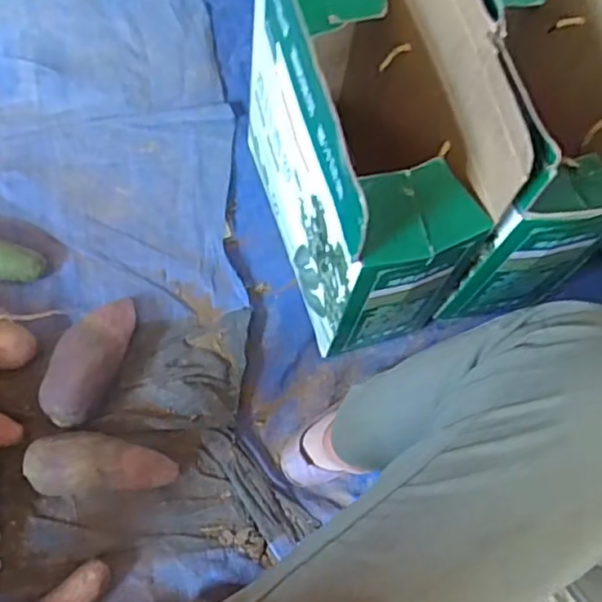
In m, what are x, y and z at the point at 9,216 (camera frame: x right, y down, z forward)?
(-0.399, -0.112, 0.847)

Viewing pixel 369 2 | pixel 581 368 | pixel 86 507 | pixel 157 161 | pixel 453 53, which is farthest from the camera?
pixel 157 161

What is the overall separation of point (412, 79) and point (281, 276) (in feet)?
0.909

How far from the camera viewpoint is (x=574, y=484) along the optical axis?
0.338 meters

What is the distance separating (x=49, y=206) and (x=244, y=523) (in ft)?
1.637

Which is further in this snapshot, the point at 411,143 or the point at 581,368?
the point at 411,143

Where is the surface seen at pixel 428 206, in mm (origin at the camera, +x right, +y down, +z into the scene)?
(113, -81, 602)

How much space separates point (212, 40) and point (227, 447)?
591mm

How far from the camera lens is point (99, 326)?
0.735 metres

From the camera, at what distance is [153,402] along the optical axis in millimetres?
765

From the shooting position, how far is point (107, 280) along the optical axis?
81.2 cm

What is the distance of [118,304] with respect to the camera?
2.571 feet

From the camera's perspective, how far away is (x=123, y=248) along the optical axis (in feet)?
2.756

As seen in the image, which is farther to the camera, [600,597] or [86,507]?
[86,507]

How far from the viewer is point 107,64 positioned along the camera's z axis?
92.2cm

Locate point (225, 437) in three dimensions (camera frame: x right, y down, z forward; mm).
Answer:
(-92, 168, 744)

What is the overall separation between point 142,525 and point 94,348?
0.722 ft

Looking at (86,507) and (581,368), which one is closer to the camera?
(581,368)

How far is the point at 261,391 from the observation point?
2.607ft

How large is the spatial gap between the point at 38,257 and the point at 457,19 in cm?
53.7

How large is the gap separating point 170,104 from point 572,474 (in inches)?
30.18

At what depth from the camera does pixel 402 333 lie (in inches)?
31.95

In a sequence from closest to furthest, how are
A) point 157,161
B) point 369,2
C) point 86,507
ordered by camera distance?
point 86,507
point 369,2
point 157,161
